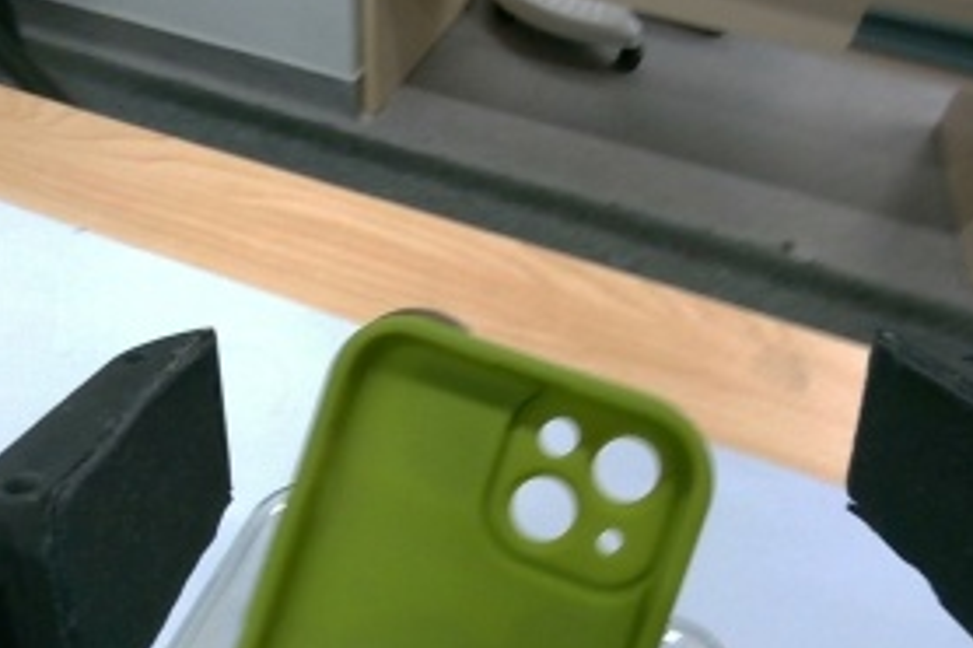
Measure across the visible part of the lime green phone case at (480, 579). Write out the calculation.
Physical size ~ 7.4 cm
Opposite edges: (289, 516), (657, 639)
Size in the image = sqrt((657 - 289)**2 + (639 - 516)**2) = 388 px
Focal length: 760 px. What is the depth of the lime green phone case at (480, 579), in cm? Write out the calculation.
Distance = focal length * physical size / size in the image = 760 * 7.4 / 388 = 14.5 cm
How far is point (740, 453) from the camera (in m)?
0.27
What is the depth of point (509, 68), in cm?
170.9
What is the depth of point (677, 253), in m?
1.33
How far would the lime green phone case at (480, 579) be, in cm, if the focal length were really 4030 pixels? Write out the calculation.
Distance = focal length * physical size / size in the image = 4030 * 7.4 / 388 = 76.9 cm
